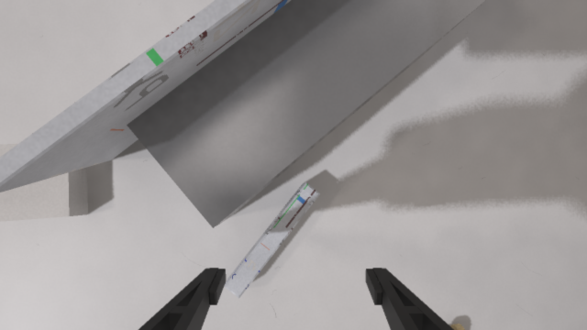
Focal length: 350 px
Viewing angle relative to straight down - 7°
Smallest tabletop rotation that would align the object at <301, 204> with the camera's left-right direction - 52°
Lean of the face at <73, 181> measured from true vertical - 0°
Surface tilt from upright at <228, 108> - 90°
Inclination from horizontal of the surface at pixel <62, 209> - 0°
